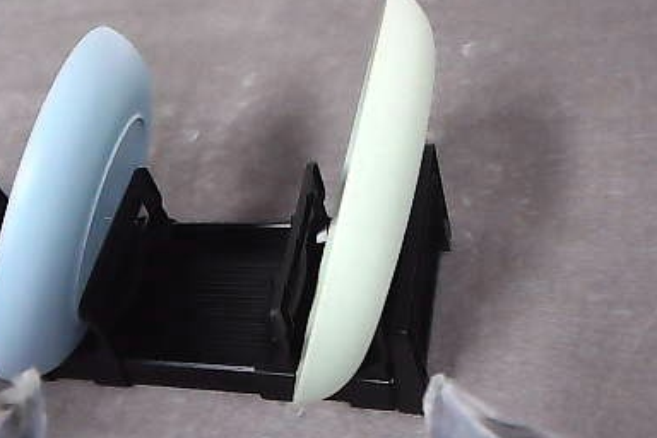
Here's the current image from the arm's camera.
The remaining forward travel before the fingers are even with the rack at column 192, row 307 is 32.5cm.
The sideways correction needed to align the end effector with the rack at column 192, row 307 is 2.8cm left.
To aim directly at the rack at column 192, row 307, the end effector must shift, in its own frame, down.
